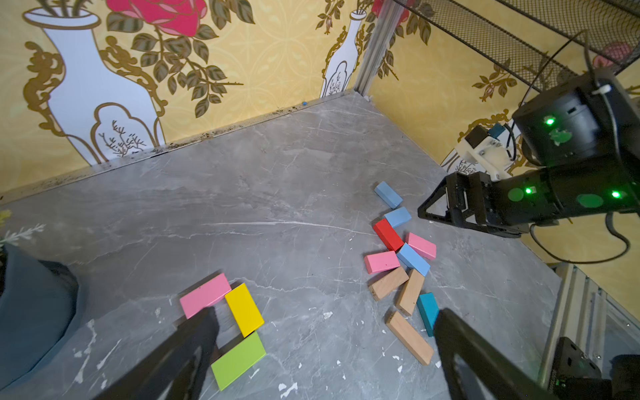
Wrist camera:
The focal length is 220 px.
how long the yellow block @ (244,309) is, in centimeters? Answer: 6.1 centimeters
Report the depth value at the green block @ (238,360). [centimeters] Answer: 28.0 centimeters
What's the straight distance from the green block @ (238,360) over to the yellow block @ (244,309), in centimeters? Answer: 5.4 centimeters
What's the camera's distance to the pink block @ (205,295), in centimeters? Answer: 30.8 centimeters
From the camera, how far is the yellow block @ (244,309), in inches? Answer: 12.2 inches
